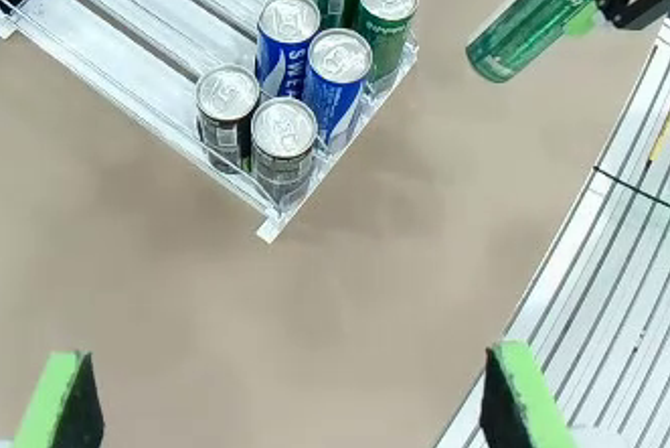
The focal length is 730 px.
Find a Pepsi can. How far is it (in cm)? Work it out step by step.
Location: (341, 51)
Endpoints: (305, 87), (364, 94)
Apparent size = √((364 − 305)² + (94 − 87)²) = 59 px
Actual size ≈ 4.9 cm
Distance from the camera = focal length × actual size ÷ apparent size = 730 × 4.9 ÷ 59 = 60.6 cm
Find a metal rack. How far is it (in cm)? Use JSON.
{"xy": [156, 5], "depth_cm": 76.0}
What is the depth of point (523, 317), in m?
0.768
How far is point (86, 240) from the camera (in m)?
0.651
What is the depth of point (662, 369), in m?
0.751
